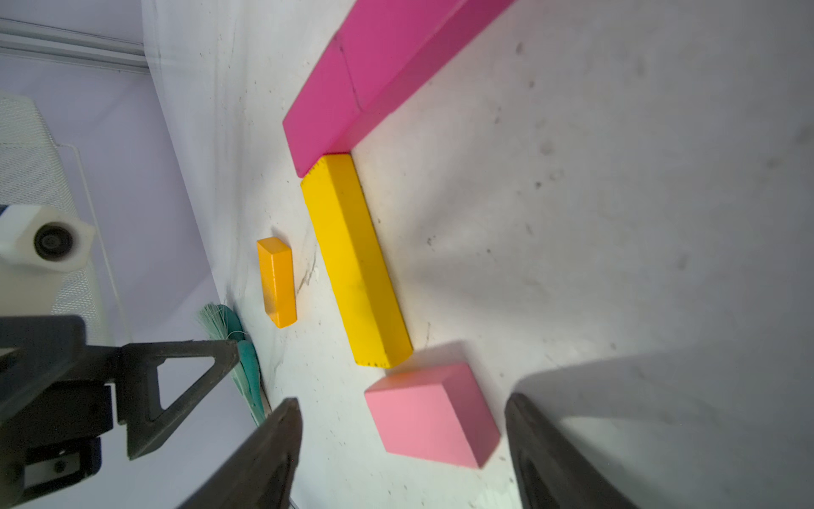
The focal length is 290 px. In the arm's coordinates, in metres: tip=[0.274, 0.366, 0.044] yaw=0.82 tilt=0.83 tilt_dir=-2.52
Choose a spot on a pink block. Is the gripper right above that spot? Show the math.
Pink block: pixel (431, 417)
Where the gripper would land: (434, 387)
Offset right in the picture ≈ 0.000 m
Offset up in the picture ≈ -0.014 m
Picture right, in the arm's axes = (cos(yaw), sin(yaw)) = (cos(0.82), sin(0.82)) = (0.682, 0.731)
Picture up, in the arm's axes = (-sin(yaw), cos(yaw)) = (-0.731, 0.682)
Move = offset right × picture right + offset up × picture up = 0.000 × (0.682, 0.731) + (-0.014) × (-0.731, 0.682) = (0.010, -0.010) m
Goal = tip + move = (0.274, 0.366) + (0.010, -0.010) = (0.284, 0.356) m
Length of the move = √(0.010² + (-0.010)²) = 0.014 m
Lined up (within 0.02 m)? 0.014 < 0.02, so yes
